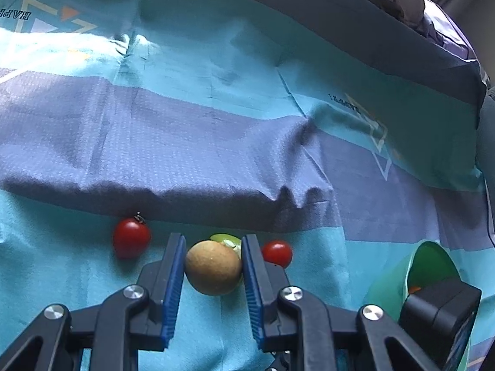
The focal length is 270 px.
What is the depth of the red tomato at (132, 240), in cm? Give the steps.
Actual size: about 2.9 cm
Endpoints: (125, 218), (137, 257)
Size in the image = sqrt((137 - 125)^2 + (257 - 218)^2) = 41 px
Distance from the camera = focal length * actual size / size in the image = 270 * 2.9 / 41 = 19.1 cm
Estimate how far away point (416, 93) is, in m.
0.484
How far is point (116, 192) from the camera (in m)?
0.181
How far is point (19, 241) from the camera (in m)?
0.142
